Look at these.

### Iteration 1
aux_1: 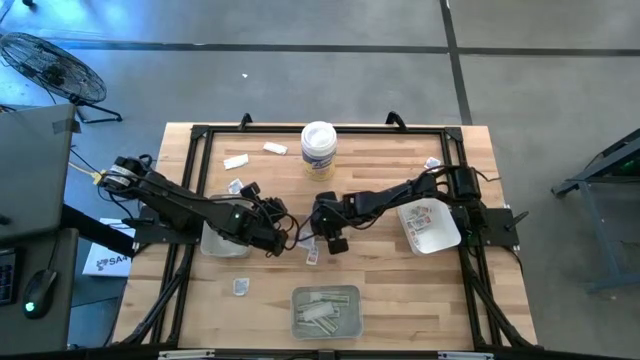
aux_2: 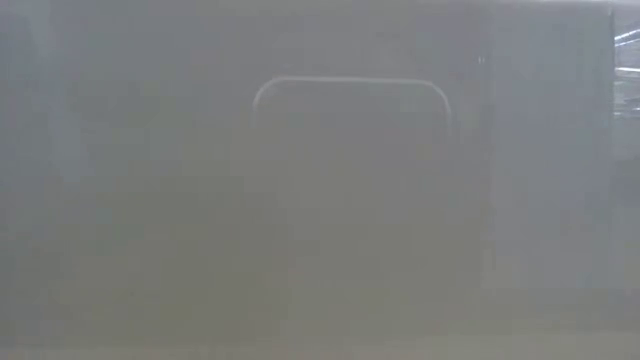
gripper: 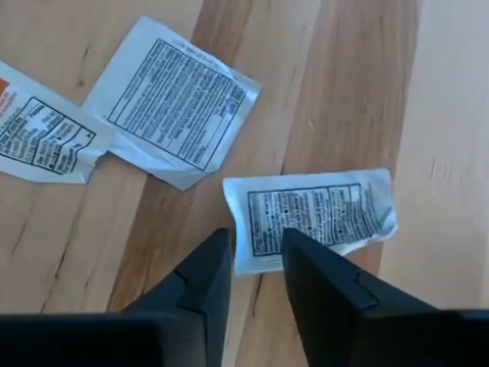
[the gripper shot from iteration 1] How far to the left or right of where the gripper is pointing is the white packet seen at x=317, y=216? That's 20 millimeters right.

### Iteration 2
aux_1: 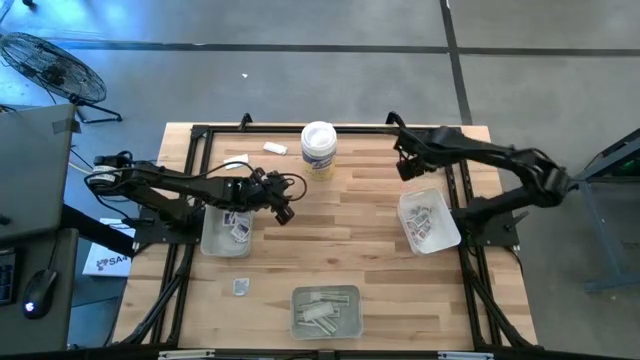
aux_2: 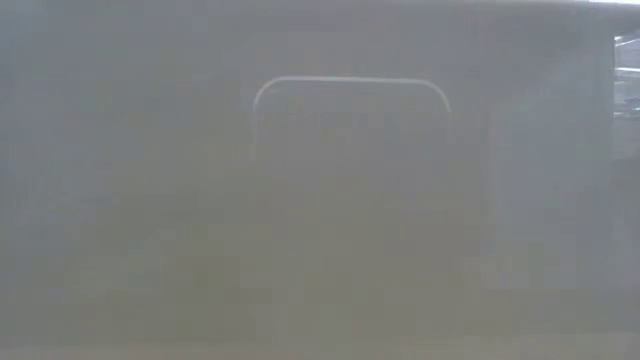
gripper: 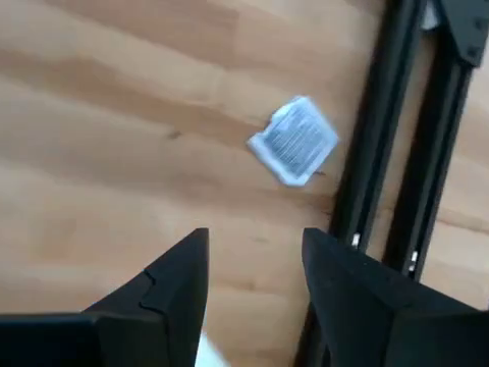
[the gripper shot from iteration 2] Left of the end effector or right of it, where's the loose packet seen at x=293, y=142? Right, no doubt.
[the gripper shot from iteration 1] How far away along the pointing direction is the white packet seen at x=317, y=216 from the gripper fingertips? Looks like 9 millimeters.
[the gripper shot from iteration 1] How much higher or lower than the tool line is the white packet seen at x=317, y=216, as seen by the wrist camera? You need 4 millimeters up.
